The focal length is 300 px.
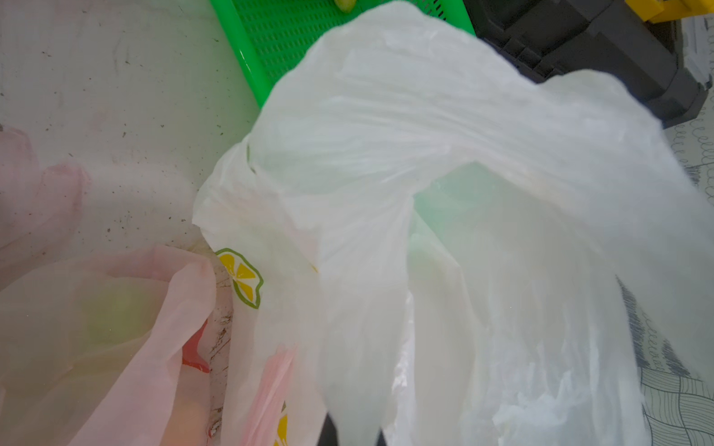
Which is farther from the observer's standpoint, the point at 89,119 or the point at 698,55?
the point at 698,55

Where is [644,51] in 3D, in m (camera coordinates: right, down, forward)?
(0.349, -0.195, 0.378)

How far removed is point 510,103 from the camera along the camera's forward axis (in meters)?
0.080

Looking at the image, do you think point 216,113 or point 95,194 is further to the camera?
point 216,113

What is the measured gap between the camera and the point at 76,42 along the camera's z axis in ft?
0.842

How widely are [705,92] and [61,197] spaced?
0.784m

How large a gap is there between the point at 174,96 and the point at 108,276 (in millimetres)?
162

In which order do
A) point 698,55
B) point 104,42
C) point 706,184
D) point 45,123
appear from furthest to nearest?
point 706,184 > point 698,55 > point 104,42 > point 45,123

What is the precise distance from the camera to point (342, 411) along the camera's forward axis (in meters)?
0.076

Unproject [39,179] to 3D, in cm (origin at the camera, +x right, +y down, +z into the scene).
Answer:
(-25.1, -3.2, 23.6)

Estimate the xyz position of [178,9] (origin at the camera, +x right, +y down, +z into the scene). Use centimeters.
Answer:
(-17.5, -19.6, 29.7)

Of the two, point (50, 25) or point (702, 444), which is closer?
point (50, 25)

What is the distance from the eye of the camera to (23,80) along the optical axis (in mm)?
238

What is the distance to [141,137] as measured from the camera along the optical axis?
0.272m

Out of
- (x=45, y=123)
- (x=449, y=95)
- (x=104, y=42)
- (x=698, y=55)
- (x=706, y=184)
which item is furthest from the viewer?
(x=706, y=184)

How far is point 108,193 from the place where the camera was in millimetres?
256

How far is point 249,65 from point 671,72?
20.86 inches

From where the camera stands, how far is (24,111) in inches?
9.31

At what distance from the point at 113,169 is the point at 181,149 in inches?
2.21

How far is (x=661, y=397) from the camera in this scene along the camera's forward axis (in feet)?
1.975

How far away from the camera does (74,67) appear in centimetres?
25.4

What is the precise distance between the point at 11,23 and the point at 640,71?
0.653 metres

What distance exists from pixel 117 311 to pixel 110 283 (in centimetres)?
2.3
